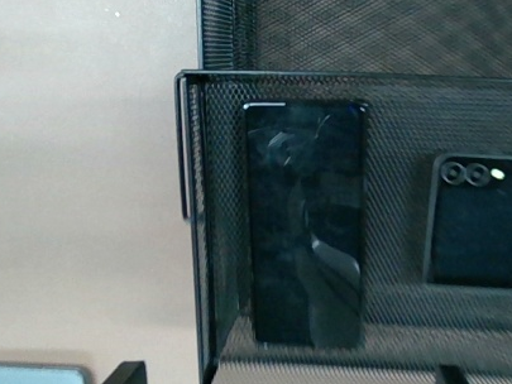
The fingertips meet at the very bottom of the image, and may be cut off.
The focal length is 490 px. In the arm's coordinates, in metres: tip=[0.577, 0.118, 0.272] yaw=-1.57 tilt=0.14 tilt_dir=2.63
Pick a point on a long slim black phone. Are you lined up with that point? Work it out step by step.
Long slim black phone: pixel (305, 222)
Spot straight below the gripper: (322, 246)
Gap right in the picture ≈ -0.010 m
Gap up in the picture ≈ 0.014 m
Picture right, in the arm's axes = (cos(yaw), sin(yaw)) = (cos(-1.57), sin(-1.57)) = (0.001, -1.000)
Picture up, in the arm's axes = (-sin(yaw), cos(yaw)) = (1.000, 0.001)
Move = gap right × picture right + gap up × picture up = -0.010 × (0.001, -1.000) + 0.014 × (1.000, 0.001) = (0.014, 0.010) m
Target = tip + move = (0.577, 0.118) + (0.014, 0.010) = (0.591, 0.128) m
Length of the move = √(0.014² + 0.010²) = 0.017 m
Lined up (within 0.02 m)? 0.017 < 0.02, so yes
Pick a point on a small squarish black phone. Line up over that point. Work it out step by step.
Small squarish black phone: pixel (489, 221)
Spot straight below the gripper: (322, 246)
Gap right in the picture ≈ 0.096 m
Gap up in the picture ≈ 0.017 m
Picture right, in the arm's axes = (cos(yaw), sin(yaw)) = (cos(-1.57), sin(-1.57)) = (0.001, -1.000)
Picture up, in the arm's axes = (-sin(yaw), cos(yaw)) = (1.000, 0.001)
Move = gap right × picture right + gap up × picture up = 0.096 × (0.001, -1.000) + 0.017 × (1.000, 0.001) = (0.017, -0.096) m
Target = tip + move = (0.577, 0.118) + (0.017, -0.096) = (0.594, 0.022) m
Length of the move = √(0.017² + (-0.096)²) = 0.097 m
Lined up before moving (within 0.02 m)? 0.097 ≥ 0.02, so no
